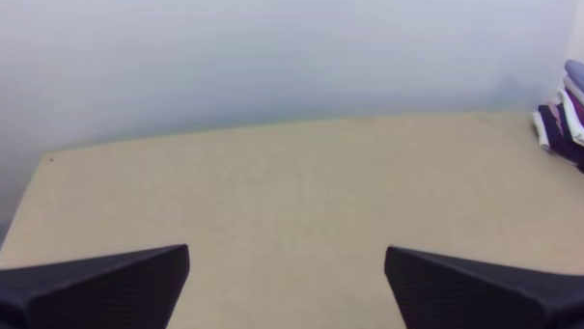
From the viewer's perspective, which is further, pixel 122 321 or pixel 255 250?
pixel 255 250

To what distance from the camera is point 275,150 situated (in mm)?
513

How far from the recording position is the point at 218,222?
37.9cm

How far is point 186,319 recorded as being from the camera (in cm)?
26.9

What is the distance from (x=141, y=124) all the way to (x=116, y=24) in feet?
0.601

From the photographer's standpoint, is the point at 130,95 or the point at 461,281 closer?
the point at 461,281

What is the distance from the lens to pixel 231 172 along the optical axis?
18.16 inches

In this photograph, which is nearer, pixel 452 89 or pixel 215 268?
pixel 215 268

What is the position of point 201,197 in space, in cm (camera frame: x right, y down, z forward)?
(-11.6, 4.2, 41.3)

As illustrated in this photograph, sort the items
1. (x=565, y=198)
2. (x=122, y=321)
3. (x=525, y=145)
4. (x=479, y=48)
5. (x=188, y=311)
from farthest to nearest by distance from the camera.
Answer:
(x=479, y=48)
(x=525, y=145)
(x=565, y=198)
(x=188, y=311)
(x=122, y=321)

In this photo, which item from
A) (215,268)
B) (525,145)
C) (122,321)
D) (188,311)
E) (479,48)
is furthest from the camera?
(479,48)

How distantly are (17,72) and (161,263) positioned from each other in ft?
1.854

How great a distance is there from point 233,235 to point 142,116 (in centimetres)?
30.7

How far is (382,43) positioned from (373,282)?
469 mm

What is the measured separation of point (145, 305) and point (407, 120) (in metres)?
0.636

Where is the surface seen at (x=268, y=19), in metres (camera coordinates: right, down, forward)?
(-0.038, -0.242, 0.518)

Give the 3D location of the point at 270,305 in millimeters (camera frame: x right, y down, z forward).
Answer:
(-19, 132, 292)

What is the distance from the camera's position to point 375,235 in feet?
1.229

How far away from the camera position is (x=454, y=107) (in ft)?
2.502

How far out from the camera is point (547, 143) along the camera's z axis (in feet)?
1.906

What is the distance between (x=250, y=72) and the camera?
0.560 m

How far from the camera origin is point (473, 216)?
1.336ft

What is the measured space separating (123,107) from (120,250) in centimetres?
28.5
